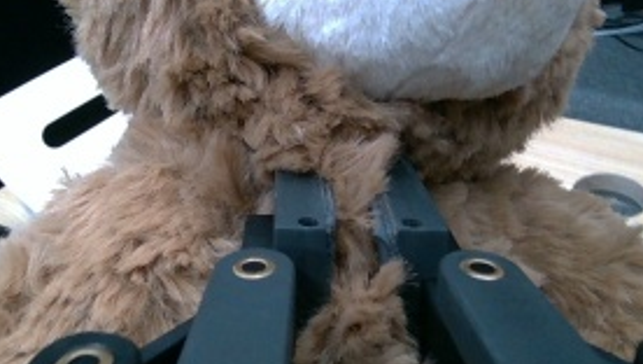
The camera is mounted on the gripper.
The z-distance from the camera to pixel x=280, y=106 is 4.0 inches.
Measured point to point, pixel x=210, y=40 and pixel x=15, y=50 are 46.6 inches apart.
In the depth comparison of pixel x=262, y=136 and pixel x=15, y=50, the closer one is pixel x=262, y=136.
Weighing pixel x=87, y=92 against pixel x=47, y=45 for camera distance, the nearer is pixel x=87, y=92.
